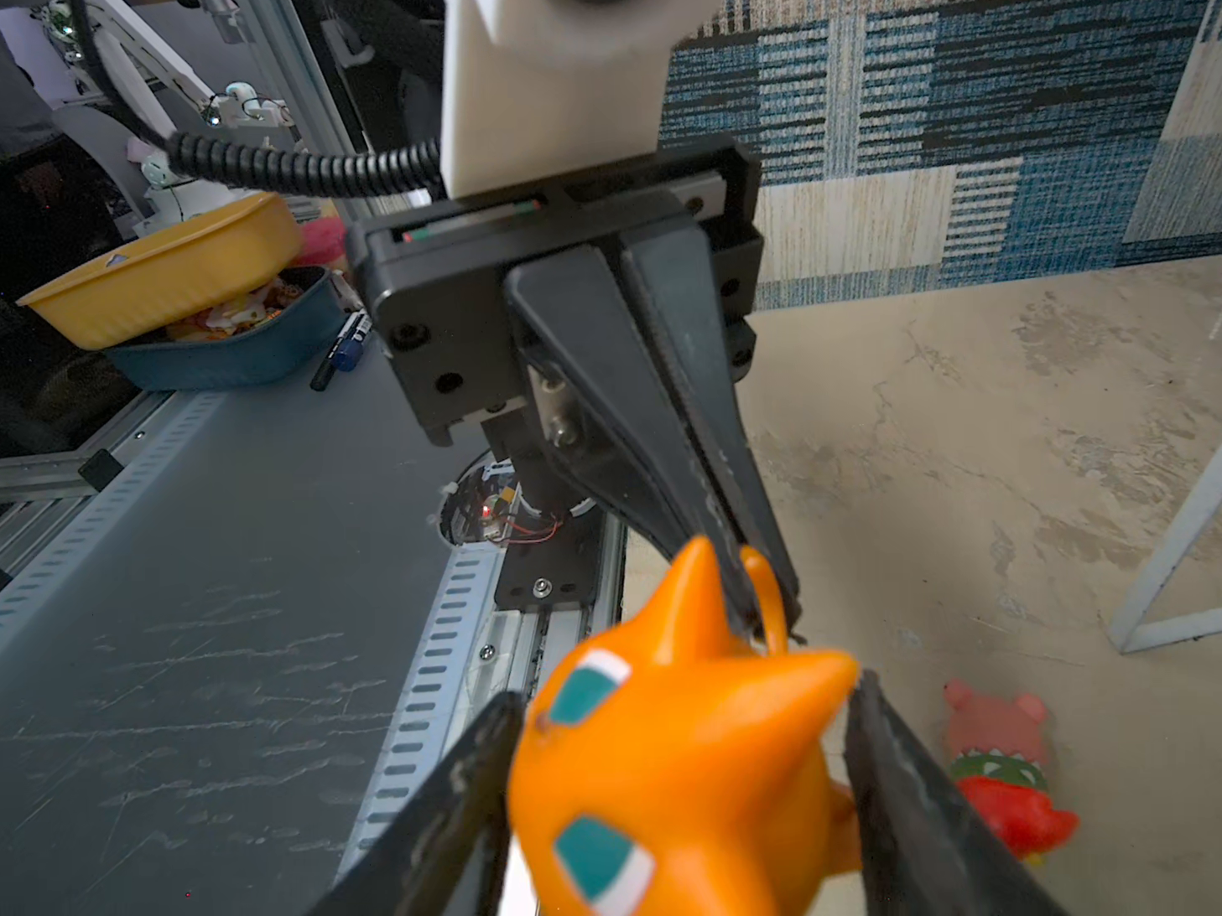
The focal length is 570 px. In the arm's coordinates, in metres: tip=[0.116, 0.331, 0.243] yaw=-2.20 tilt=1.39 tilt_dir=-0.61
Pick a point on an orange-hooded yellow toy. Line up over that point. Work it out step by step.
Orange-hooded yellow toy: pixel (681, 805)
Where the gripper would land: (680, 729)
Error right in the picture ~ 0.004 m
Error up in the picture ~ -0.023 m
Picture right, in the arm's axes = (cos(yaw), sin(yaw)) = (cos(-2.20), sin(-2.20)) = (-0.589, -0.808)
Picture up, in the arm's axes = (-sin(yaw), cos(yaw)) = (0.808, -0.589)
Move = error right * picture right + error up * picture up = 0.004 * (-0.589, -0.808) + (-0.023) * (0.808, -0.589) = (-0.021, 0.010) m
Goal = tip + move = (0.116, 0.331) + (-0.021, 0.010) = (0.095, 0.341) m
Distance to move = sqrt((-0.021)**2 + 0.010**2) = 0.023 m
Lined up before moving (within 0.02 m)? 0.023 >= 0.02, so no
